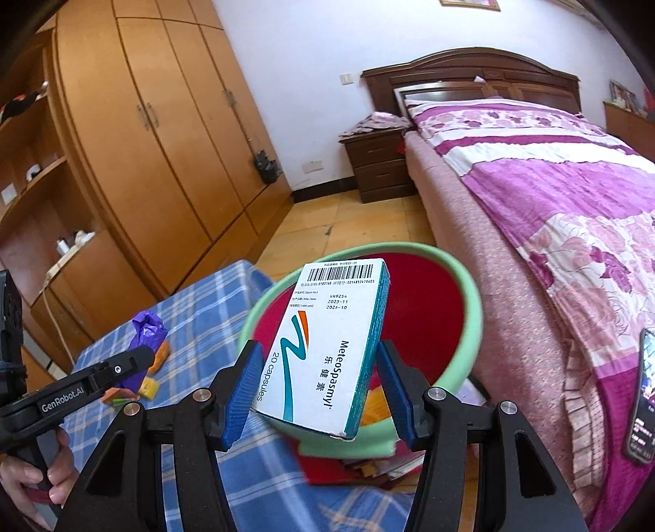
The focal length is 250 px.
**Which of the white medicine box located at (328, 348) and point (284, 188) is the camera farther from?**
Point (284, 188) is farther.

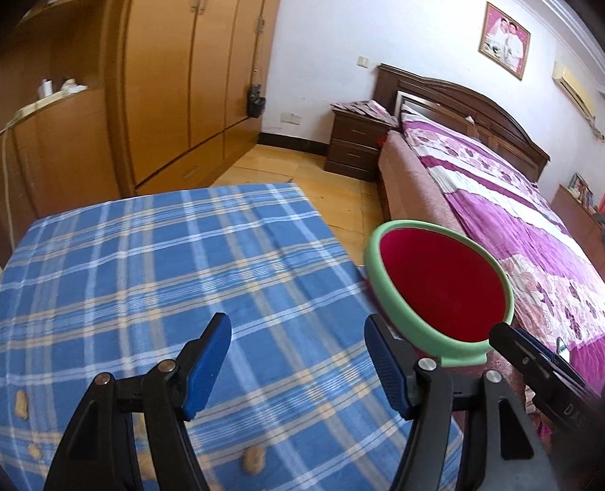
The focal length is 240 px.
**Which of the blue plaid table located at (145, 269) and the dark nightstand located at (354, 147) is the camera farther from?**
The dark nightstand is farther.

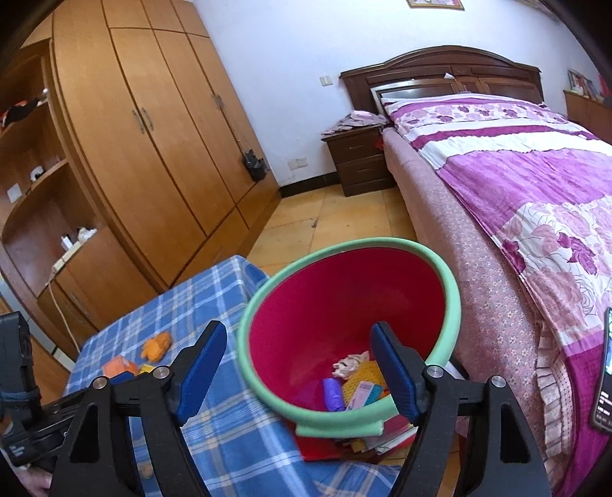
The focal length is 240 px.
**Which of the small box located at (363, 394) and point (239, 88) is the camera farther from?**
Point (239, 88) is farther.

